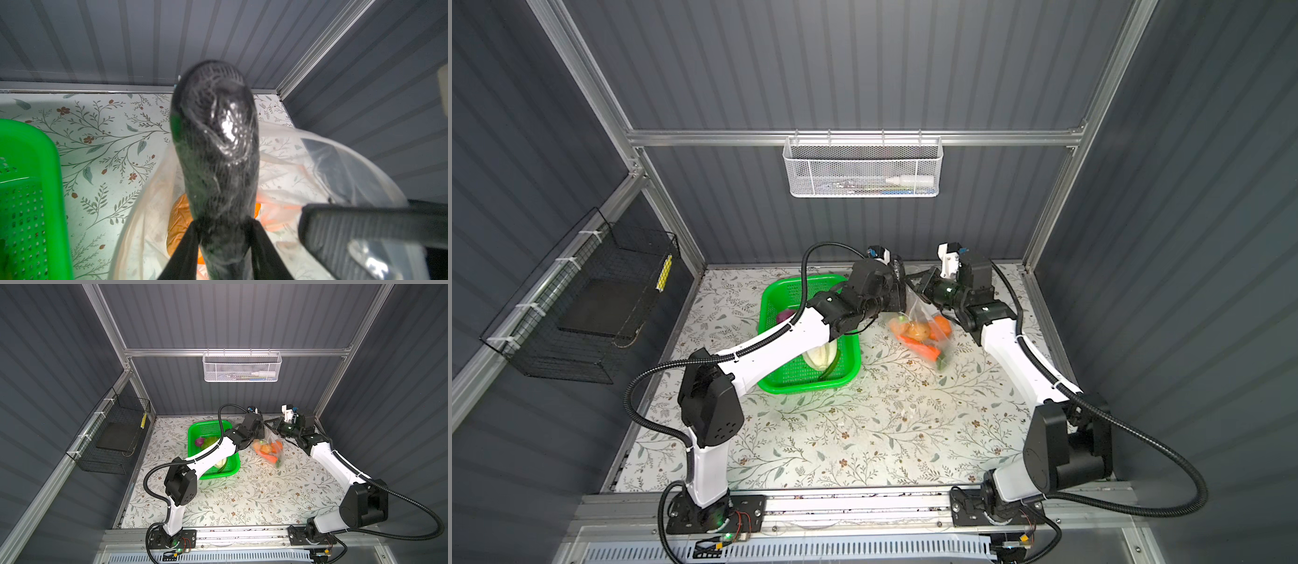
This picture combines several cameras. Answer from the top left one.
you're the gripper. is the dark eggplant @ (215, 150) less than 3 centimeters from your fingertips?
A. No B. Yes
A. No
